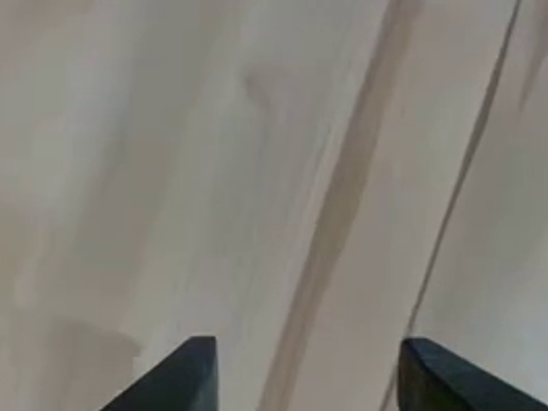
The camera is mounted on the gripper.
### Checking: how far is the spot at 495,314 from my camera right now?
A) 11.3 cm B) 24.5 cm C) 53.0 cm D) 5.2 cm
B) 24.5 cm

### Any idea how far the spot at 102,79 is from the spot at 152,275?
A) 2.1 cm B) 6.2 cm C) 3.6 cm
B) 6.2 cm

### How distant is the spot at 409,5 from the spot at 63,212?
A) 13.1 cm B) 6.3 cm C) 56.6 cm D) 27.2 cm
A) 13.1 cm

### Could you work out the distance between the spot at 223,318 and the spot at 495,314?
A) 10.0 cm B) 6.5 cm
A) 10.0 cm

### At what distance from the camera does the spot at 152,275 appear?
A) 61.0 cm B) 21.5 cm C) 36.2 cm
B) 21.5 cm

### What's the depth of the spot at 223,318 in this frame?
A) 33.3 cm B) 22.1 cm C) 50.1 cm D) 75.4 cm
B) 22.1 cm

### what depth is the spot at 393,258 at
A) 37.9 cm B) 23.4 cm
B) 23.4 cm

